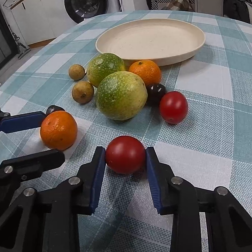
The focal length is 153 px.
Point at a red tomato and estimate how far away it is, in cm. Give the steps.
Position in the image: (124, 154)
Edges: (125, 135), (125, 174)
Span in the image = 174 - 135 = 39 px
Real span ≈ 3.0 cm
Distance = focal length × real span / span in the image = 153 × 3.0 / 39 = 11.8 cm
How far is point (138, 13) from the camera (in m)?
0.458
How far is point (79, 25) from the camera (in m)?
0.496
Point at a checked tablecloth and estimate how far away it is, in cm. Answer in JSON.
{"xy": [229, 142], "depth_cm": 12.2}
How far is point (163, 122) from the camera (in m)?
0.154
